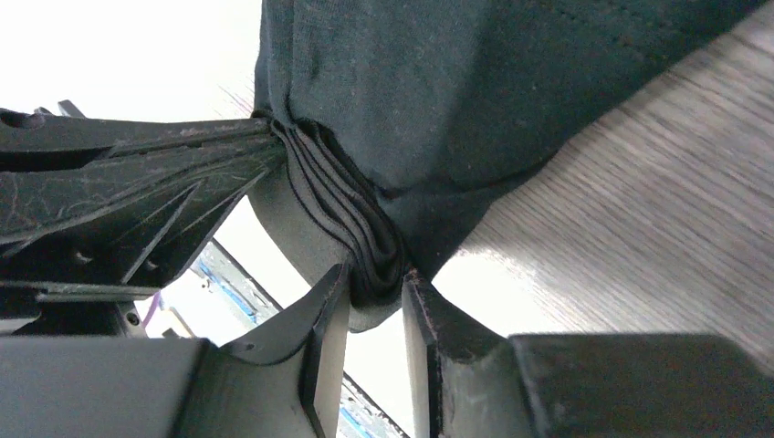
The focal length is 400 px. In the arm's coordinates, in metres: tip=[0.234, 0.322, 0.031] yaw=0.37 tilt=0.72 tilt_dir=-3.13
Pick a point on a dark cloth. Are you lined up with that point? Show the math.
Dark cloth: pixel (450, 88)
Going straight down, the gripper lands at: (374, 271)
Error right in the image ≈ 0.023 m
Error up in the image ≈ 0.073 m
Image right, in the arm's axes = (cos(yaw), sin(yaw)) = (cos(0.37), sin(0.37)) = (0.932, 0.362)
Image up, in the arm's axes = (-sin(yaw), cos(yaw)) = (-0.362, 0.932)
Move = error right × image right + error up × image up = 0.023 × (0.932, 0.362) + 0.073 × (-0.362, 0.932) = (-0.005, 0.076) m
Target = tip + move = (0.234, 0.322) + (-0.005, 0.076) = (0.229, 0.398) m
Distance to move = √((-0.005)² + 0.076²) = 0.076 m
Lined up (within 0.02 m)? 0.076 ≥ 0.02, so no
